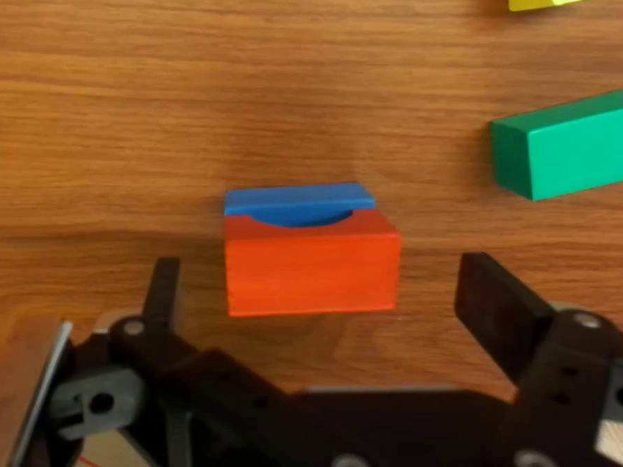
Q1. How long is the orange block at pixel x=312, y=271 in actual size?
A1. 6.0 cm.

